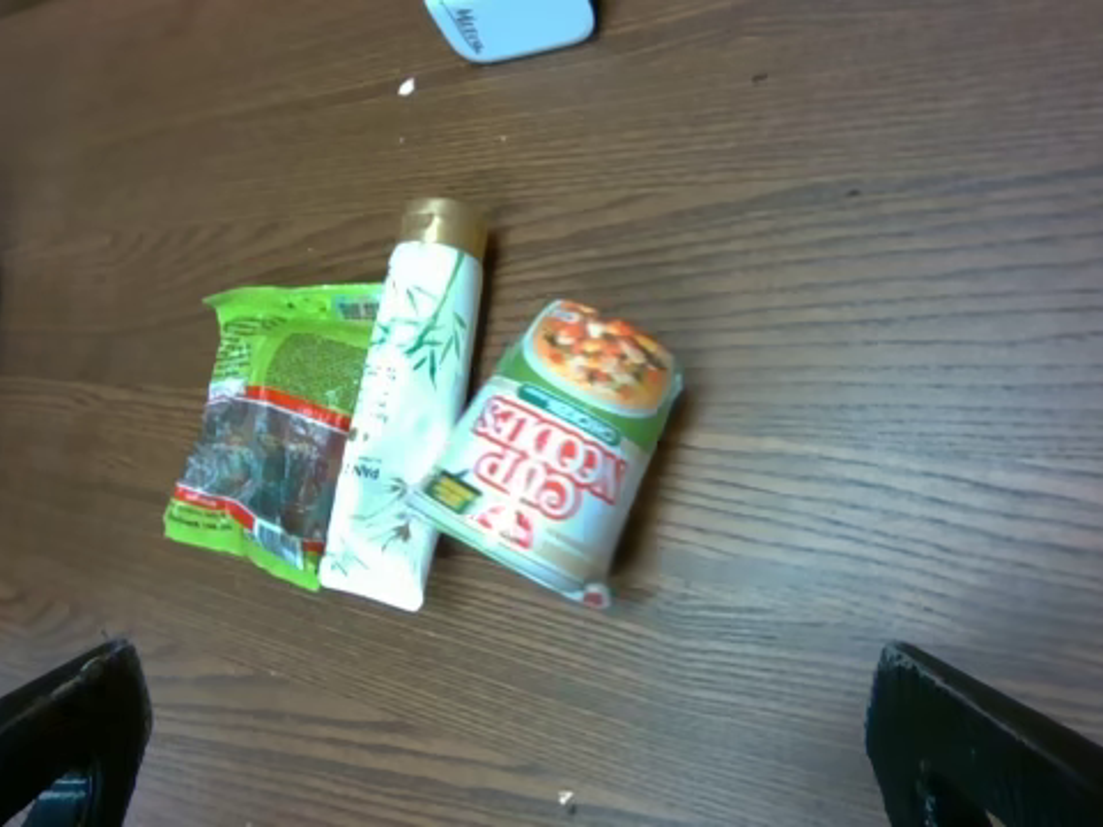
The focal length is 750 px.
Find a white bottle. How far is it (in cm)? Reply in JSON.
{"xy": [414, 371], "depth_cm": 37.1}
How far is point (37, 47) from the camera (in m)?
0.727
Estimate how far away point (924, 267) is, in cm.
31.4
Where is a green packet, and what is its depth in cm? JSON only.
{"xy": [247, 513], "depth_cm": 42.5}
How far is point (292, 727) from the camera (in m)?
0.416
